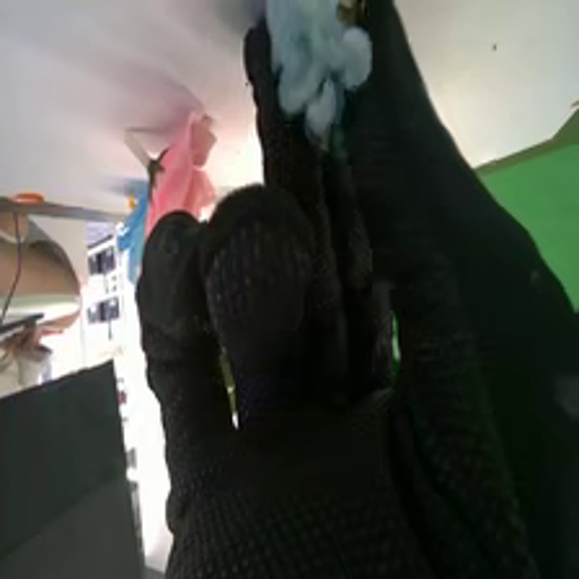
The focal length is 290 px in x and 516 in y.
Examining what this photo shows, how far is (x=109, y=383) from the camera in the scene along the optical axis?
0.739 meters

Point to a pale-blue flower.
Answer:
[321,58]

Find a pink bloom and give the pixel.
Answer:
(184, 169)
